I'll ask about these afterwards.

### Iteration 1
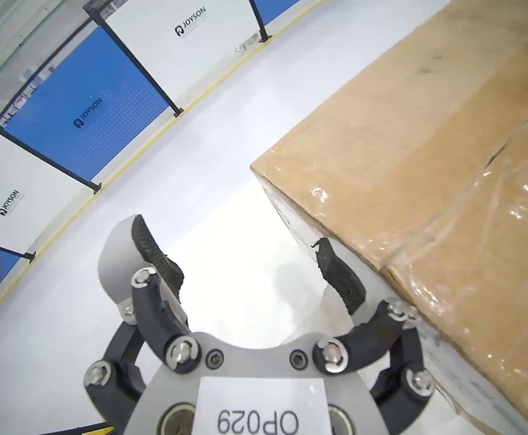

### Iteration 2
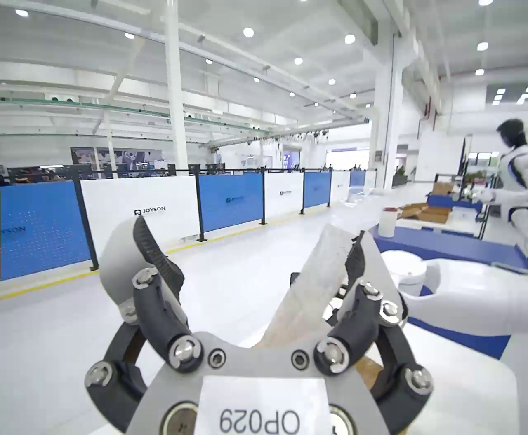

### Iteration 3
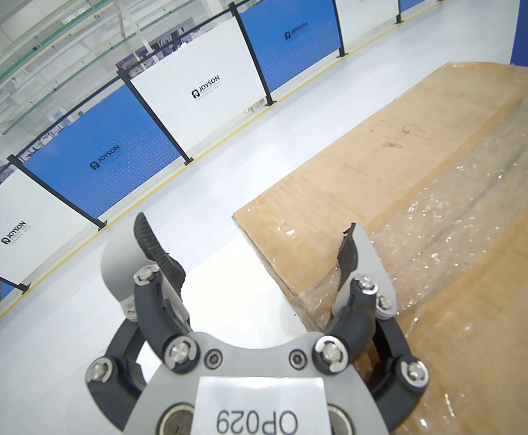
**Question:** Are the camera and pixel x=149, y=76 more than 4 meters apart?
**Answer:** No.

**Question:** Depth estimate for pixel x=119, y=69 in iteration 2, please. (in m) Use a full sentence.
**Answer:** The image puts pixel x=119, y=69 in iteration 2 at a depth of 5.52 meters.

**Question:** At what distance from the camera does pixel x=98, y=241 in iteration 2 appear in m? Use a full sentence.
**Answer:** The depth at pixel x=98, y=241 in iteration 2 is 2.35 meters.

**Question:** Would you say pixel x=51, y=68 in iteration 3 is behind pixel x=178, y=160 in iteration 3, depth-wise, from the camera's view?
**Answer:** Yes.

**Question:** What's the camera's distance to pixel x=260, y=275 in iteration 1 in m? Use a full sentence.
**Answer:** In camera coordinates, pixel x=260, y=275 in iteration 1 has a depth of 1.00 meters.

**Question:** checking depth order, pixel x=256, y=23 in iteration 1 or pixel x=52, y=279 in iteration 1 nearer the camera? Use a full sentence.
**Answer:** Between pixel x=256, y=23 in iteration 1 and pixel x=52, y=279 in iteration 1, the one more in the foreground is pixel x=52, y=279 in iteration 1.

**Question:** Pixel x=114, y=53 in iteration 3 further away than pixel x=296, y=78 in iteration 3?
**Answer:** Yes.

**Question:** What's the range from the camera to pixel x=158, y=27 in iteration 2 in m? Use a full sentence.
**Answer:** Pixel x=158, y=27 in iteration 2 appears at a camera distance of 3.65 meters.

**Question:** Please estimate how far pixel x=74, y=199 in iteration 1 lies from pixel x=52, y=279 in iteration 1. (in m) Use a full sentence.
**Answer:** Measured point to point, pixel x=74, y=199 in iteration 1 and pixel x=52, y=279 in iteration 1 are 1.07 meters apart.

